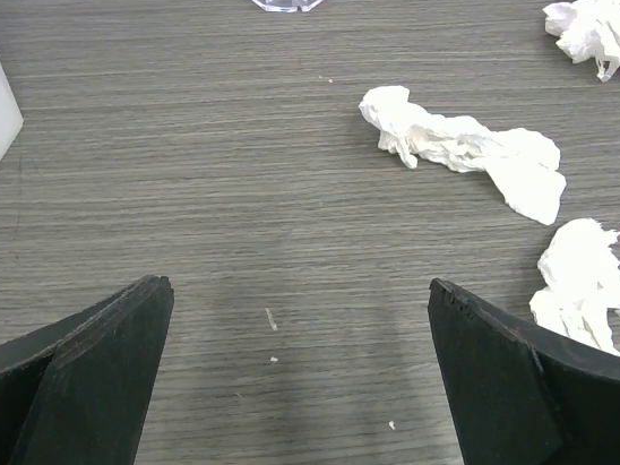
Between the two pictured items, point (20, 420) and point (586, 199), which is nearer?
point (20, 420)

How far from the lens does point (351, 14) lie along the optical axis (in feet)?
0.94

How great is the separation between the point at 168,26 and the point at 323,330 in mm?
213

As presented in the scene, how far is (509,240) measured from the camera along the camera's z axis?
0.711 feet

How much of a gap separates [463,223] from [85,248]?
18.4 centimetres

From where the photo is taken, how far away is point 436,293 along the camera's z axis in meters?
0.14

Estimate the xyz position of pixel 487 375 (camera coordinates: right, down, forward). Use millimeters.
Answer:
(42, 33, 103)

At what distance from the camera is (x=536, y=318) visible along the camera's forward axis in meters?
0.18

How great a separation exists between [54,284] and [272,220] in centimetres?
10.4

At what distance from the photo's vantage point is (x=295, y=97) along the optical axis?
25.4 cm

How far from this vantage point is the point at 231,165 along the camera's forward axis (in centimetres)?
23.3

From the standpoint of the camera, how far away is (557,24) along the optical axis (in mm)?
264

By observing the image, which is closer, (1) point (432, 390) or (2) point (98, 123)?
(1) point (432, 390)

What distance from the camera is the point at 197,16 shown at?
0.923ft

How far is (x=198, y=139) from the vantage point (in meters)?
0.24

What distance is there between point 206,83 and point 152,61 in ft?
0.12

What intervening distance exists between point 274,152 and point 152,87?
0.09 m

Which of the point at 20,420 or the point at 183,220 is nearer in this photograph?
the point at 20,420

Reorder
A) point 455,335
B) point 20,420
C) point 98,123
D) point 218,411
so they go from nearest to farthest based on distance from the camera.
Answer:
point 20,420 < point 455,335 < point 218,411 < point 98,123

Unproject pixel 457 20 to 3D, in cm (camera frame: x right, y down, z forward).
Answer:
(9.5, -13.6, 28.4)

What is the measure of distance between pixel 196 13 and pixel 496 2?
0.647 feet

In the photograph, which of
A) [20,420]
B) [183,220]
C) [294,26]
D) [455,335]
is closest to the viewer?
[20,420]

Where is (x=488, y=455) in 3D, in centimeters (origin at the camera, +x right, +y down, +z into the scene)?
(4.2, 5.2, 10.3)
